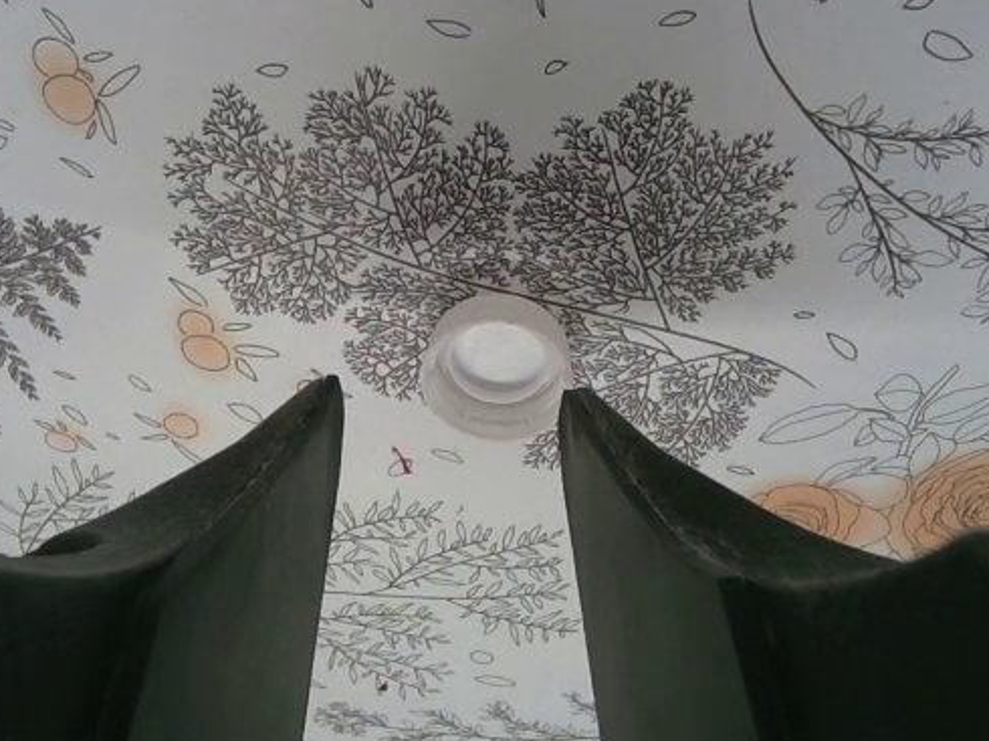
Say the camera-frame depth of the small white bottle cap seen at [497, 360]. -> 6 inches.
